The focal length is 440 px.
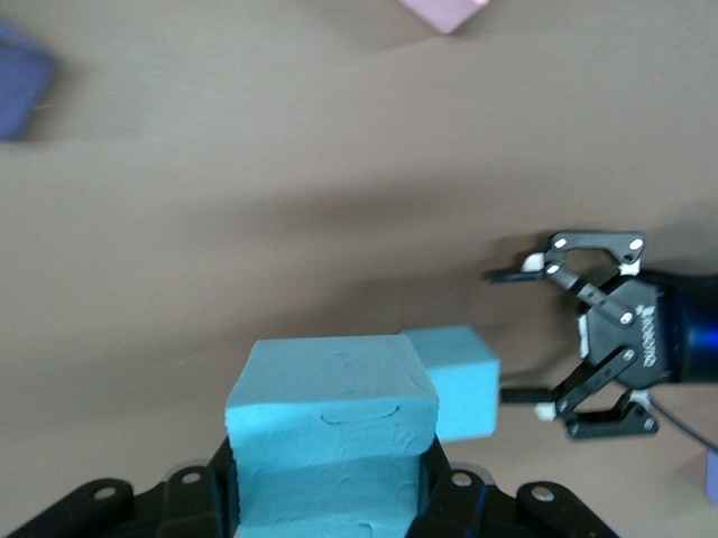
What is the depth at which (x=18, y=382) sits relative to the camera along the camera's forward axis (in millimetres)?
313

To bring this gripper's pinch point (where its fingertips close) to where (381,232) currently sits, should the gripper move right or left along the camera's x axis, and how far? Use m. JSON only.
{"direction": "right", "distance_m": 0.025}

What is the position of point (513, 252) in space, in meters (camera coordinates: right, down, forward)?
(0.120, -0.017, 0.346)

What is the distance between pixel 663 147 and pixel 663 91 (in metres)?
0.04

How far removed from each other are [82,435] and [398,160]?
319 mm

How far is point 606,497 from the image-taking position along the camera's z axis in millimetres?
446

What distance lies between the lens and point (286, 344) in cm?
17.0

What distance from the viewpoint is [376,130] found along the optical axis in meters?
0.30

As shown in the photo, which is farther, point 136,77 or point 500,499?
point 136,77

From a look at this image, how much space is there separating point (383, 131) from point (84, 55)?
0.19 metres

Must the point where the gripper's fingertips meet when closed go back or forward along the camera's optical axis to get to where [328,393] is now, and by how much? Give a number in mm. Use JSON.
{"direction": "back", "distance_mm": 36}

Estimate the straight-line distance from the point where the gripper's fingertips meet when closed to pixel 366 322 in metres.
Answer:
0.18

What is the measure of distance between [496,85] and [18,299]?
36.4 cm

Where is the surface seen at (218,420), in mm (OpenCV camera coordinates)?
(-116, 118, 348)

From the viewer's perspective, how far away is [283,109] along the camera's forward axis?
28.8cm

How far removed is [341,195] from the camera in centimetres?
31.1

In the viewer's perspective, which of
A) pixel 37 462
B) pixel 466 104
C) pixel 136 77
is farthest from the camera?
pixel 37 462

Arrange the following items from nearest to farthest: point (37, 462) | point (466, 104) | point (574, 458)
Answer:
point (466, 104) → point (37, 462) → point (574, 458)

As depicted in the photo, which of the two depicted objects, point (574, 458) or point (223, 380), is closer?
point (223, 380)

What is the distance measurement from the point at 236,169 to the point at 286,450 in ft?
0.72

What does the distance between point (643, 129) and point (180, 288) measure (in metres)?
0.37

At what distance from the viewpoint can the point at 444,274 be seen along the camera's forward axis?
0.34m

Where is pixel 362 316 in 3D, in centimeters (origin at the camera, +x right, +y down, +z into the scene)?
(0.0, 3.3, 34.2)

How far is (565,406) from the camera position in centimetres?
30.3

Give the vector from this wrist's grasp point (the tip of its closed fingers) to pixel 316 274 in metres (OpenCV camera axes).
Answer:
(-0.024, -0.062, 0.161)

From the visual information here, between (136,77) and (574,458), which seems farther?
(574,458)

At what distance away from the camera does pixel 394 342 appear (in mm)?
173
